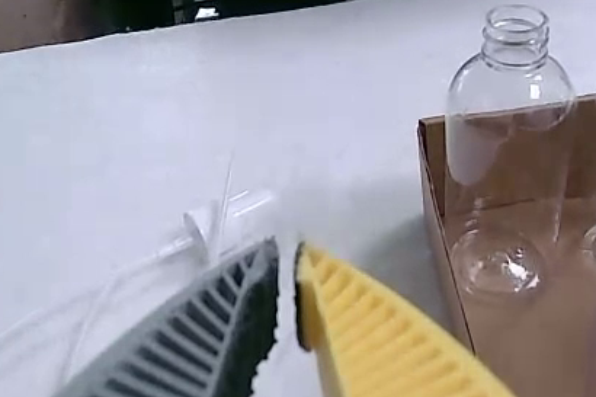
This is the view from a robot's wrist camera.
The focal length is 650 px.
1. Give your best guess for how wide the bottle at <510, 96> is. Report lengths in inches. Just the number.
1.6
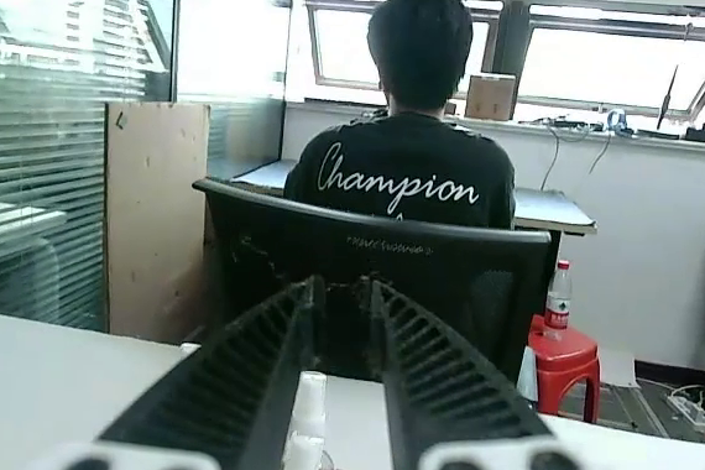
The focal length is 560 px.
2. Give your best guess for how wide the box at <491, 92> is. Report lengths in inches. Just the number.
7.0
